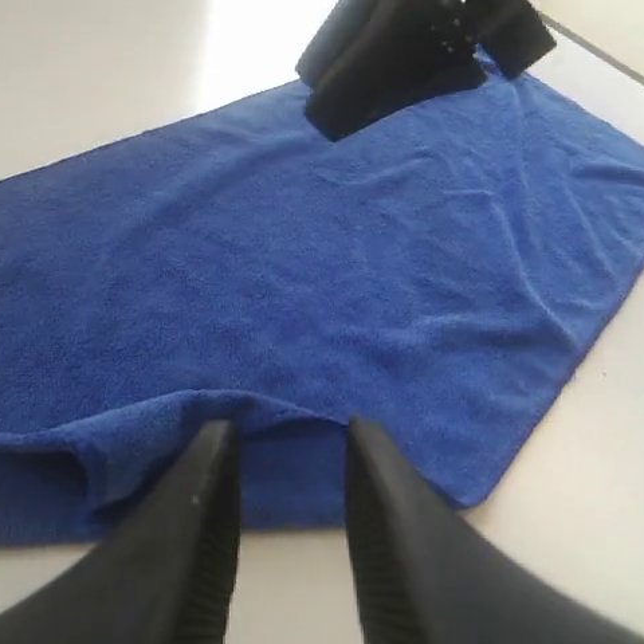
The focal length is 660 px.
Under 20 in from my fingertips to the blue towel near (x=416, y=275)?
Yes
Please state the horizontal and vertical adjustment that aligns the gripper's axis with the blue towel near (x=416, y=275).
Right by 3.0 in, down by 2.1 in
